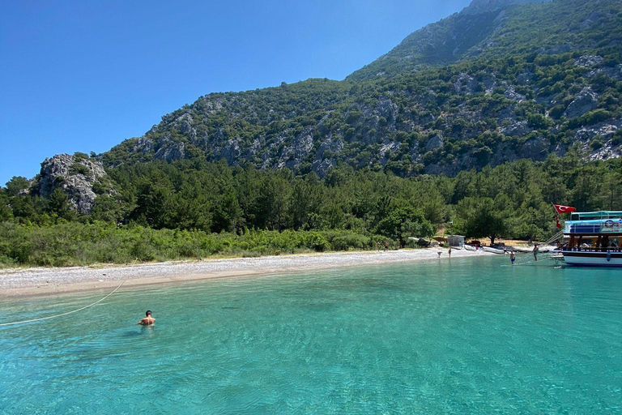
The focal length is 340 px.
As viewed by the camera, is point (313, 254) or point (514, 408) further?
point (313, 254)

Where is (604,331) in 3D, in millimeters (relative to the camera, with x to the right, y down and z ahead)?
(11923, 5016, 13609)

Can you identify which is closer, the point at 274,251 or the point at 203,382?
the point at 203,382

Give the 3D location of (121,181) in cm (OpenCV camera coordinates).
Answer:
(-3880, -540, 6875)

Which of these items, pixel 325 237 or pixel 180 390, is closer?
pixel 180 390

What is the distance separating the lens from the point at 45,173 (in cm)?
5906

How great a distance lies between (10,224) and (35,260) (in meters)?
6.80

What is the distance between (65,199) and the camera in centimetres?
5028

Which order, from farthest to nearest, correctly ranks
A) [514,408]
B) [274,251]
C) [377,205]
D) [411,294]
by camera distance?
[377,205] → [274,251] → [411,294] → [514,408]

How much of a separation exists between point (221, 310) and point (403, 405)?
11498 millimetres

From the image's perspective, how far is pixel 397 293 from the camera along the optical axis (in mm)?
21531

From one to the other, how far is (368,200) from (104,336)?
5726 cm

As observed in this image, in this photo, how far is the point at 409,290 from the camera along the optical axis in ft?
73.5

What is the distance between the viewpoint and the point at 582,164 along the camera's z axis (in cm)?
7956

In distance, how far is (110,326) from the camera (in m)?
14.7

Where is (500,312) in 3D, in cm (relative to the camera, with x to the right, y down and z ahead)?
(939, 521, 1664)

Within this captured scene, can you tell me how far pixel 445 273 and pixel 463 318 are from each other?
52.9 feet

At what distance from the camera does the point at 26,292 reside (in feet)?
67.8

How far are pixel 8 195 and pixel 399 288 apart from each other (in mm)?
66442

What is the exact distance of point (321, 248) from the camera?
46.2 metres

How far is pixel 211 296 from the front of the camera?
67.7 feet

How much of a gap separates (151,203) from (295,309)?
44549 millimetres

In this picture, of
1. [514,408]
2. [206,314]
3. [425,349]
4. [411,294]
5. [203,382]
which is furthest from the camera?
[411,294]
